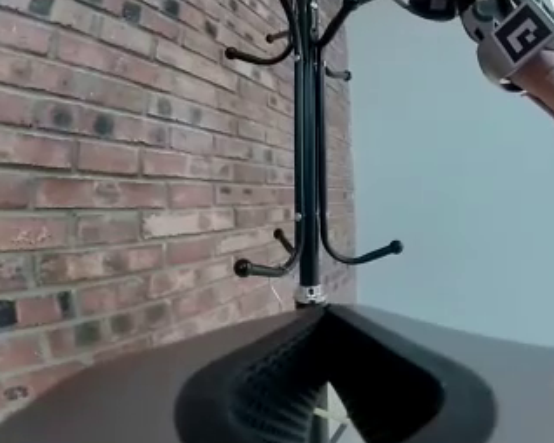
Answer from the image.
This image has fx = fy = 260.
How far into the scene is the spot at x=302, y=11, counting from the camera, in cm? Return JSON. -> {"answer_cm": 34.6}
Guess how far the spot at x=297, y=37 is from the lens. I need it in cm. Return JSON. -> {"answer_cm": 35.1}
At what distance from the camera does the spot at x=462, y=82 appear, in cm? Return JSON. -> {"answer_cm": 91.7}
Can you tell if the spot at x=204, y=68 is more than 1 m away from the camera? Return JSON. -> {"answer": false}
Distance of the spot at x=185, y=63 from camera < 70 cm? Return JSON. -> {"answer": true}
